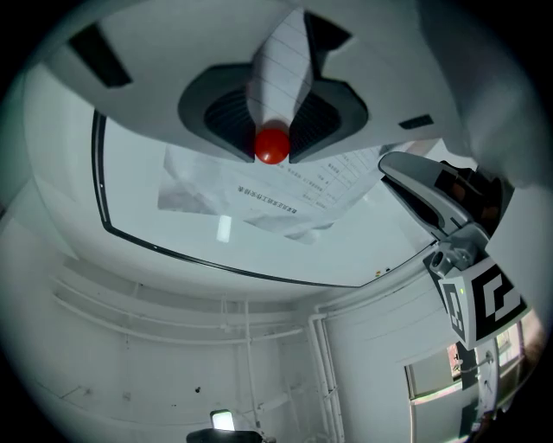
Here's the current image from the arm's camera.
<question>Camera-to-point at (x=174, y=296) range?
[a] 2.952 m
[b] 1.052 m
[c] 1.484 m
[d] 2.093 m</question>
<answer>b</answer>
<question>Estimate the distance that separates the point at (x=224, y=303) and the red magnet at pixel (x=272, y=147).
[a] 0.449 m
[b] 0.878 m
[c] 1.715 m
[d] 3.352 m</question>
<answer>c</answer>
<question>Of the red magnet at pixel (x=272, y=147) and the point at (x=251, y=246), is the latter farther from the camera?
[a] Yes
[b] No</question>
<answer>a</answer>
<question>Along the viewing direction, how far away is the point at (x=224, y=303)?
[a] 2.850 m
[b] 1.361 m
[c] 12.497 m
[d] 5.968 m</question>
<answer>b</answer>
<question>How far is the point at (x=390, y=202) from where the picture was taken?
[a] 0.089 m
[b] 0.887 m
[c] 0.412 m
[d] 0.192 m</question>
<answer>d</answer>
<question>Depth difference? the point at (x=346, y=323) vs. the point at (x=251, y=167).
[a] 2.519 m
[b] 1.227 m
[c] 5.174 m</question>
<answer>b</answer>
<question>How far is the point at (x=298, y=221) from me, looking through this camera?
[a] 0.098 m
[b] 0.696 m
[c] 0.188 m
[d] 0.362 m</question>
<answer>c</answer>
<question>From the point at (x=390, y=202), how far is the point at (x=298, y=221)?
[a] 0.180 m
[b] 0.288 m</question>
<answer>a</answer>
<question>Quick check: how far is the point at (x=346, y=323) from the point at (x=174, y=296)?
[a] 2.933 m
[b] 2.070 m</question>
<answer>b</answer>
